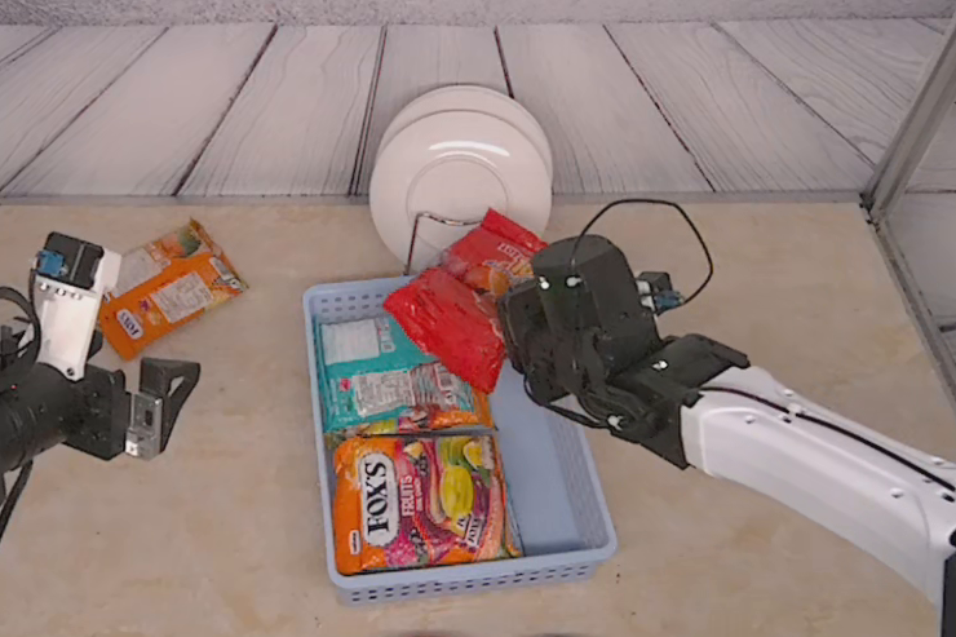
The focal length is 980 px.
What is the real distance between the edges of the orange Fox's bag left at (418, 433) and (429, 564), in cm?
12.4
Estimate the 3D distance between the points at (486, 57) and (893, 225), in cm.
60.1
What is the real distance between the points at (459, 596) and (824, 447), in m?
0.435
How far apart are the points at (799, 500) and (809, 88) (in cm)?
73.3
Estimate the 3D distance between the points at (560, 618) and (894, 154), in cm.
72.8
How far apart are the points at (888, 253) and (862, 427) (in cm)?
79.0
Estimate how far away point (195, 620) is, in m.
0.898
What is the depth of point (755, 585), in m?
0.915
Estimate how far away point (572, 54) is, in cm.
110.1
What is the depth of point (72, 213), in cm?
123.2
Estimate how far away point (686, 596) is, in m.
0.904
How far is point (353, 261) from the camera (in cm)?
116.7
